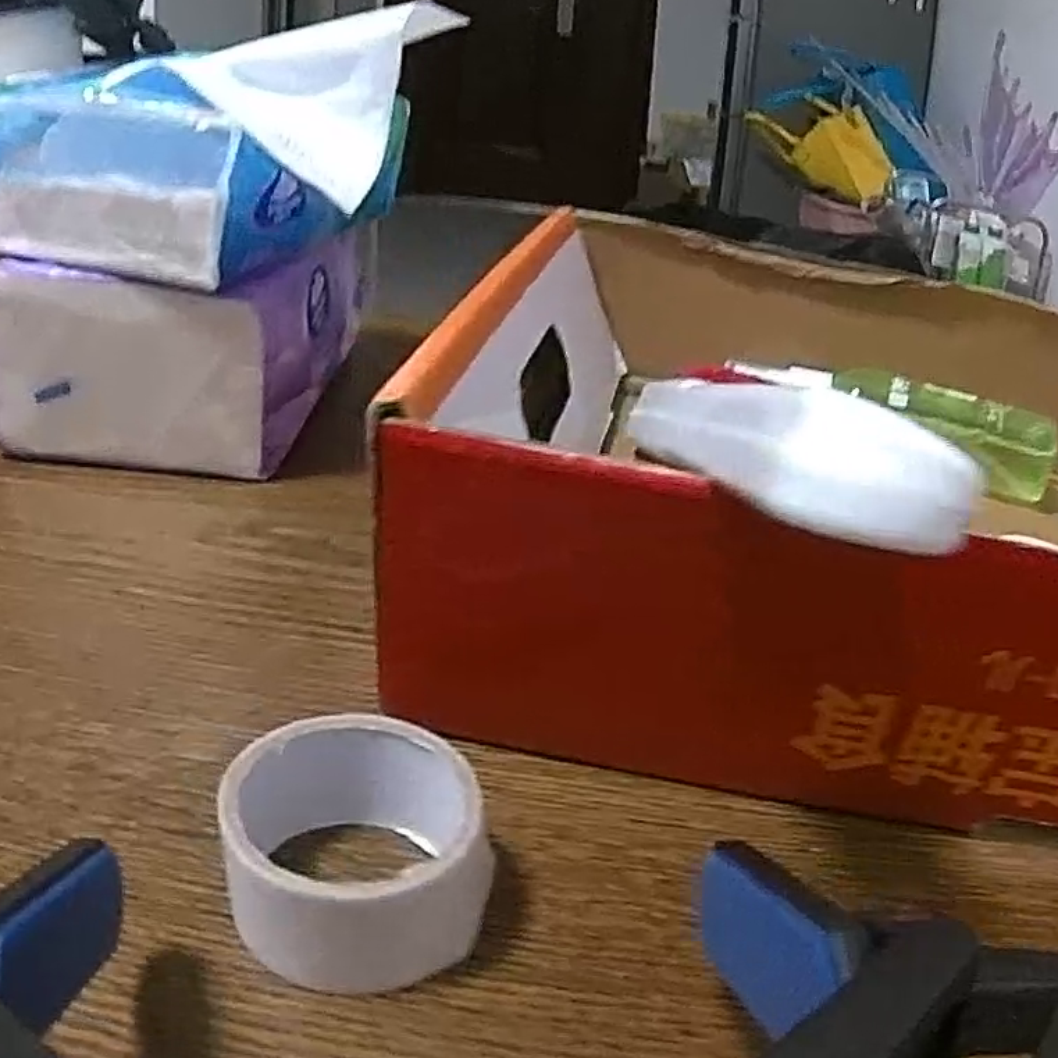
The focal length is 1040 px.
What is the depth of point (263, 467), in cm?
31.9
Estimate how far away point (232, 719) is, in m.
0.223
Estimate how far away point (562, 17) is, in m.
3.895
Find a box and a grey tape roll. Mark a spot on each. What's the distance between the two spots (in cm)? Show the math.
Box: at (579, 601), depth ~ 19.0 cm
Grey tape roll: at (394, 933), depth ~ 15.3 cm
Gap across the image ~ 6.1 cm
Depth gap = 19.0 - 15.3 = 3.7 cm
Total distance = sqrt(gap across the image**2 + depth gap**2) = sqrt(6.1**2 + 3.7**2) = 7.1 cm
